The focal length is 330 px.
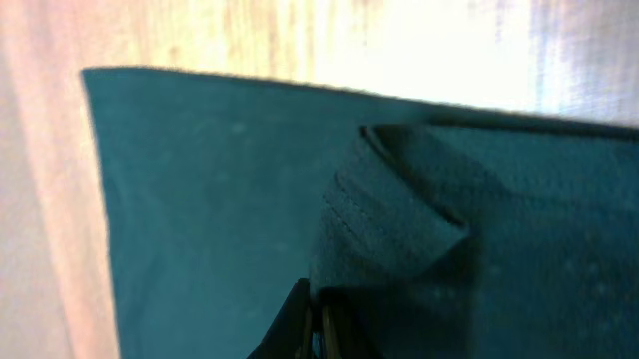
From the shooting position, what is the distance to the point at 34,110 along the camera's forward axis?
0.329 m

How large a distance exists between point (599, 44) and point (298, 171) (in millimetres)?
116

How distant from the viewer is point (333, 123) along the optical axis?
0.465 ft

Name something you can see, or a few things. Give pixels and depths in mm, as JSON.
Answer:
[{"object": "cloth", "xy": [388, 219], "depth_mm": 134}]

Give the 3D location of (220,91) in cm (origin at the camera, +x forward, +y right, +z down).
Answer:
(17.6, -5.2, -4.7)

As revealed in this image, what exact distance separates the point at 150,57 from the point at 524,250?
22.6 centimetres

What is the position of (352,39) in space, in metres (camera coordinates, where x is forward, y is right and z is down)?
(0.130, 0.015, -0.056)

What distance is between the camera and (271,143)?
6.38 inches

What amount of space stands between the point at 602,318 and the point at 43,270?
1.708ft

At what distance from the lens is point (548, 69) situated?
0.323ft

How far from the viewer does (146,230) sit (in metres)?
0.248

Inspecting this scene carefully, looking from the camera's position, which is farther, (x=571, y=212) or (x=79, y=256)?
(x=79, y=256)

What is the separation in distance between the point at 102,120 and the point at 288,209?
191 millimetres

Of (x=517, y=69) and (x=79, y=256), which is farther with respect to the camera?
(x=79, y=256)

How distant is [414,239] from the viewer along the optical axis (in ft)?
0.423

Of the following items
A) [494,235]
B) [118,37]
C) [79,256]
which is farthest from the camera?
[79,256]

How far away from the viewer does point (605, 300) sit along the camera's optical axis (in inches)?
3.91

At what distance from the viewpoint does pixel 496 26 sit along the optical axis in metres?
0.104
